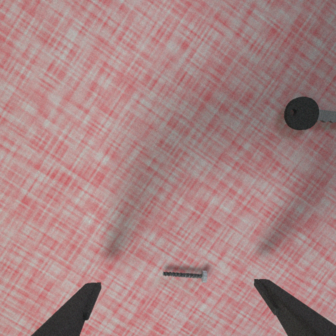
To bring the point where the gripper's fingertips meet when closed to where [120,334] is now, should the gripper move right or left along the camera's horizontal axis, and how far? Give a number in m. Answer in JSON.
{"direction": "left", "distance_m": 0.037}

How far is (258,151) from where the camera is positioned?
0.159 meters

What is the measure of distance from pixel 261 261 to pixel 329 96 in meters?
0.112

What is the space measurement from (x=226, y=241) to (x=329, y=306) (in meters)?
0.084

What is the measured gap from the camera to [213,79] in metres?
0.153

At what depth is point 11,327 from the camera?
16.5cm

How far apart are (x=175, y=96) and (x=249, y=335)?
0.163 m

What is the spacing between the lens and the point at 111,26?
0.148 m

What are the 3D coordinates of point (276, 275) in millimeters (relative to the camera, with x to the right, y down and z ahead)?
(71, 70, 168)

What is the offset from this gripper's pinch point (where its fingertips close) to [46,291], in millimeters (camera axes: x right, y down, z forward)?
(-83, 12, 15)

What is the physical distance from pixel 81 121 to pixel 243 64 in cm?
10.2

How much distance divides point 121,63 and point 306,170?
0.428 feet

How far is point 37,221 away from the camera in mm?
159

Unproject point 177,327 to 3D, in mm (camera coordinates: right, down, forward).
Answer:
(6, 105, 170)

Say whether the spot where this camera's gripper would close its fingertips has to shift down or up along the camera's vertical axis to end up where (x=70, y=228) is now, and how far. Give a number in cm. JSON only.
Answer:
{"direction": "up", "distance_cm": 2.9}

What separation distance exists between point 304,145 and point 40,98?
16.2 cm

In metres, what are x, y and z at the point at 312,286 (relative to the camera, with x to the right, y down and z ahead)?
(0.096, 0.078, 0.170)

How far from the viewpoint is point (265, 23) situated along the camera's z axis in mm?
151

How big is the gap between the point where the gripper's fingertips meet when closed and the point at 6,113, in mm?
141

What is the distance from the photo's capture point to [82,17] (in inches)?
5.79

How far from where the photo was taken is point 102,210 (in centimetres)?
15.9

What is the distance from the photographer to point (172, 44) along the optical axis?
0.150 meters
